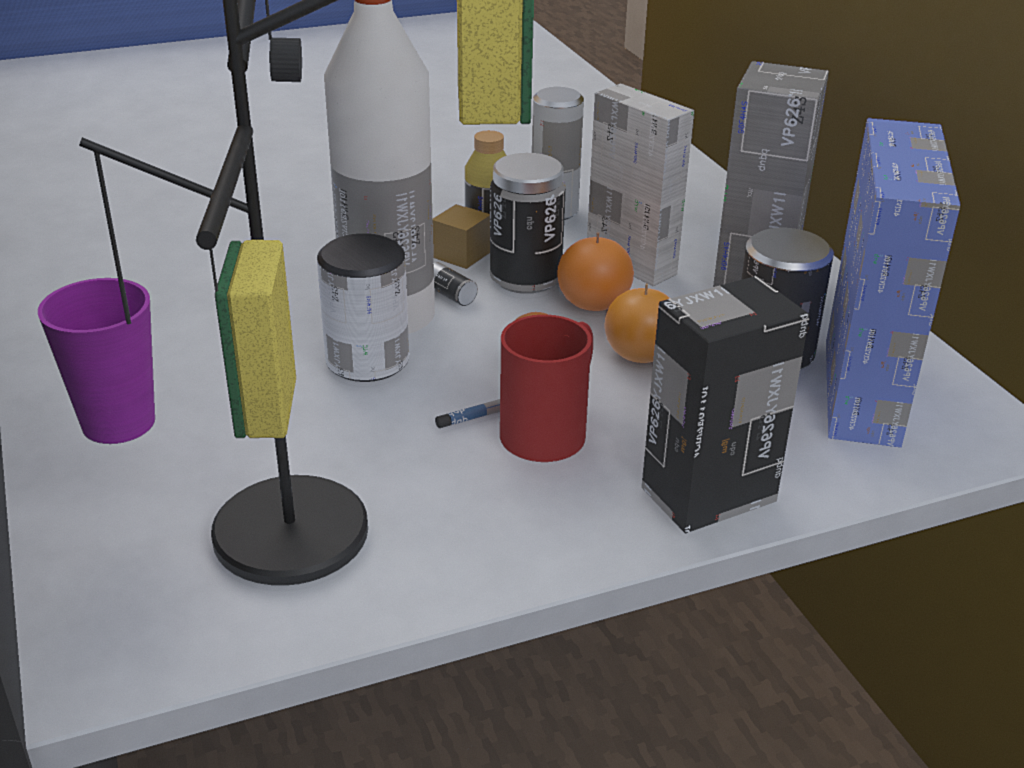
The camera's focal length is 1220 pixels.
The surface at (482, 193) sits 1238 millimeters from the camera.
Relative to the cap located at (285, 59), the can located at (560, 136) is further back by 412 millimeters.
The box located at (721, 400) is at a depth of 842 millimeters.
